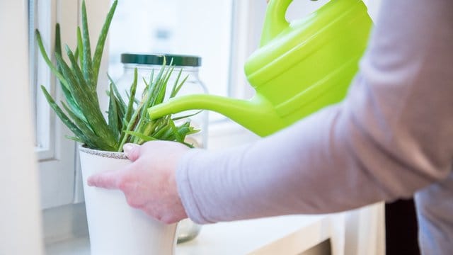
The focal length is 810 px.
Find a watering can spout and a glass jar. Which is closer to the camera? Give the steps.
Watering can spout: at (226, 108), depth ≈ 100.6 cm
Glass jar: at (187, 88), depth ≈ 127.8 cm
Comparison: 100.6 < 127.8
Answer: watering can spout
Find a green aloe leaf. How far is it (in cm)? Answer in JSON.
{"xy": [87, 105], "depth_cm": 99.5}
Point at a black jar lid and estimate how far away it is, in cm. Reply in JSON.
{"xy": [160, 59], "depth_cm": 111.1}
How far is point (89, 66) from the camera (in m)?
1.032
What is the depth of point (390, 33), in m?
0.759
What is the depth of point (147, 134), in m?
0.999
